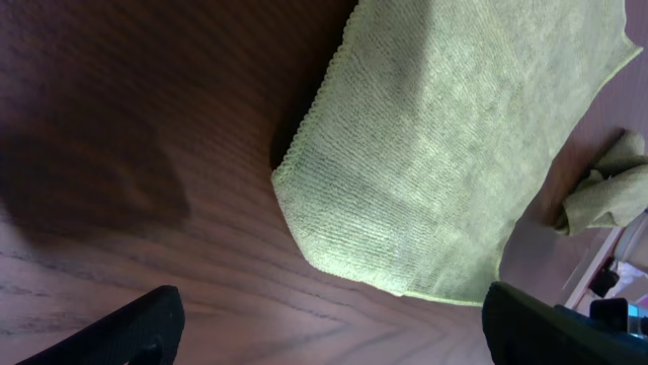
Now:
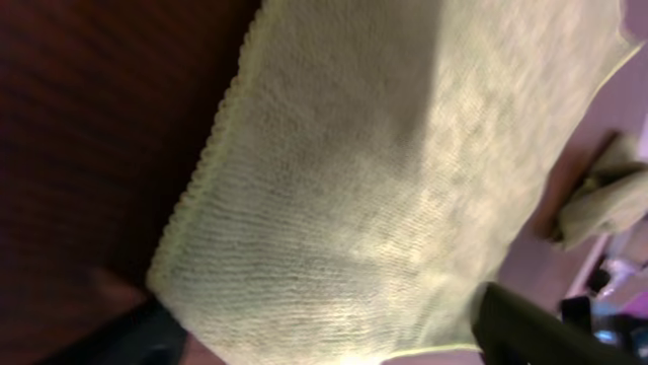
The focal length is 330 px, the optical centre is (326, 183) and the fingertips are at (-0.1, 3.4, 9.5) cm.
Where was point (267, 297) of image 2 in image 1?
[340, 202]
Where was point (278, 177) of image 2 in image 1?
[351, 120]
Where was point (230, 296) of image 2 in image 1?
[321, 191]
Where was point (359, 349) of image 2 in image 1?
[392, 268]
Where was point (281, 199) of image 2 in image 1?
[351, 136]
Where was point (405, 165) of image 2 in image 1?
[434, 129]
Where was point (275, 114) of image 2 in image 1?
[358, 74]
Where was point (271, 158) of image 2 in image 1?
[349, 105]
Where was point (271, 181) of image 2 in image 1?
[347, 121]
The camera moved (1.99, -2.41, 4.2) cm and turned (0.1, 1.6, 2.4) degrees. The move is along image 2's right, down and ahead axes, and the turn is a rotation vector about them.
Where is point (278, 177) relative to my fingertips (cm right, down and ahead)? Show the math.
Same point in image 1: (351, 120)
Lens distortion: small
With the camera's turn undone = (351, 120) rotated by (-0.1, -1.6, -2.4) degrees = (339, 120)
Parallax in x = 339 − 278 = 61 px
Pixels from centre = 339 − 326 = 13 px
Depth = (focal length × move right − pixels from centre × move ahead) / parallax = (330 × 1.99 − 13 × 4.2) / 61 = (656.7 − 54.6) / 61 = 602.1 / 61 = 9.9 cm
Right of the camera = (x − centre x) × depth / focal length = (278 − 326) × 9.9 / 330 = -1.4 cm
Down from the camera = (y − centre y) × depth / focal length = (177 − 183) × 9.9 / 330 = -0.2 cm
From the fingertips = (right, down, depth) − fingertips = (-1.4, -0.2, 9.9) − (-0.1, 3.4, 9.5) = (-1.3, -3.6, 0.4) cm
Would closing now pinch that exact spot? no
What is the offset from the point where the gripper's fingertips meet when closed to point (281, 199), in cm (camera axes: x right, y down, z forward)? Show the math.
Same point in image 1: (351, 136)
Lens distortion: small
With the camera's turn undone = (351, 136) rotated by (-0.1, -1.6, -2.4) degrees = (340, 136)
Parallax in y = 136 − 199 = -63 px
Pixels from centre = 136 − 183 = -47 px
Depth = (focal length × move down − pixels from centre × move ahead) / parallax = (330 × (-2.41) − (-47) × 4.2) / (-63) = (-795.3 − (-197.4)) / (-63) = -597.9 / (-63) = 9.5 cm
Right of the camera = (x − centre x) × depth / focal length = (281 − 326) × 9.5 / 330 = -1.3 cm
Down from the camera = (y − centre y) × depth / focal length = (199 − 183) × 9.5 / 330 = 0.5 cm
From the fingertips = (right, down, depth) − fingertips = (-1.3, 0.5, 9.5) − (-0.1, 3.4, 9.5) = (-1.2, -2.9, 0.0) cm
Would closing now pinch that exact spot? no
